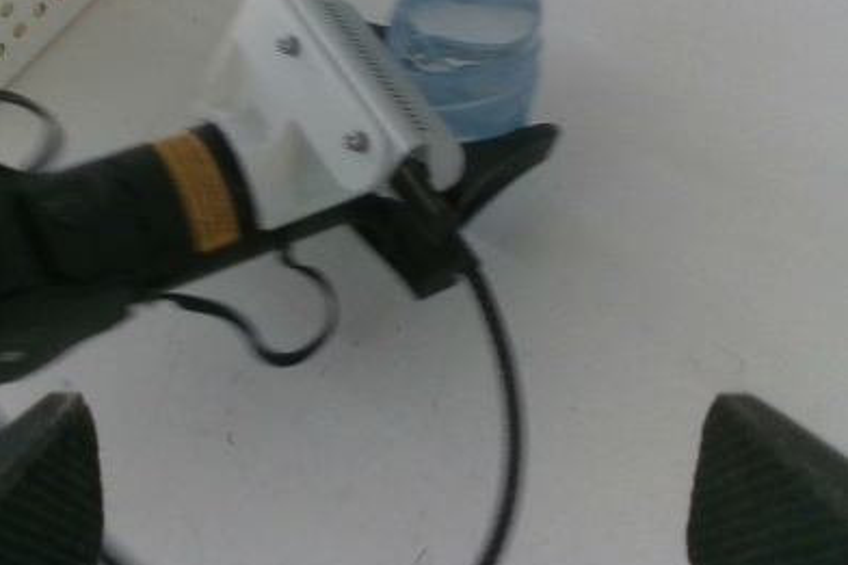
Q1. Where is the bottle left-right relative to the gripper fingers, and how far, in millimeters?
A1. Right 38mm

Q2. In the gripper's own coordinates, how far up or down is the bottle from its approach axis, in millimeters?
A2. Up 13mm

